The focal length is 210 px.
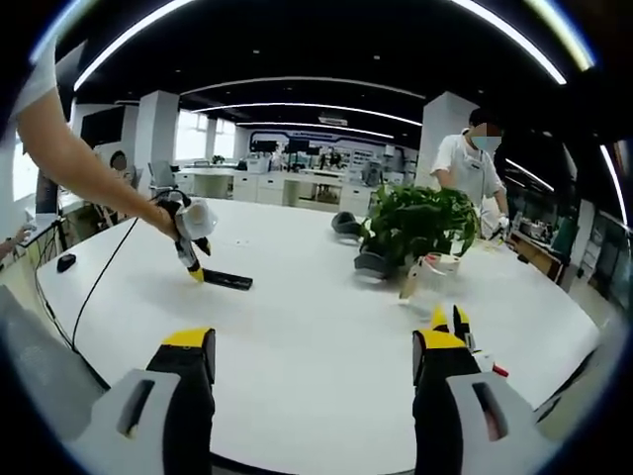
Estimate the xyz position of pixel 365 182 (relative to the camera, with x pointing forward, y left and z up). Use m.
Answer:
(2.958, -0.762, 0.837)

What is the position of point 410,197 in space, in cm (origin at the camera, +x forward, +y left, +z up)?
(52.9, -26.9, 11.6)

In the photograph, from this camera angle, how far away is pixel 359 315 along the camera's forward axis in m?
0.418

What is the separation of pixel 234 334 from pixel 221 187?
3.439 meters

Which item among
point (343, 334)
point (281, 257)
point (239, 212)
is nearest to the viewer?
point (343, 334)

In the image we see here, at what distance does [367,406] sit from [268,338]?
202 mm

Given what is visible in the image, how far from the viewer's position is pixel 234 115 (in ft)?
13.406

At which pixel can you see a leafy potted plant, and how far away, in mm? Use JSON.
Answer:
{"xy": [419, 226], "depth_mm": 499}

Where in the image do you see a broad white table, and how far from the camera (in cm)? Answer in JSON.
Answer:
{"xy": [327, 328], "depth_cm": 37.5}

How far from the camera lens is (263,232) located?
2.622 feet

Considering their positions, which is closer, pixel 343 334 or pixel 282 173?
pixel 343 334

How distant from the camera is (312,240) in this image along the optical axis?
2.533 ft

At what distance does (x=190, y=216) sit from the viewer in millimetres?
339

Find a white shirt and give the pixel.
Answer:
(472, 169)

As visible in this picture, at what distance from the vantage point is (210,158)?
4097 millimetres

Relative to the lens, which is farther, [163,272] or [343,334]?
[163,272]

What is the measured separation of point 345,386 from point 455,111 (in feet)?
9.165

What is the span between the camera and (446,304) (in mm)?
462

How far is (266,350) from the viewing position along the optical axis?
30.7 centimetres

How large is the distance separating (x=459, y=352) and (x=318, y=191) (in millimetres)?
3672
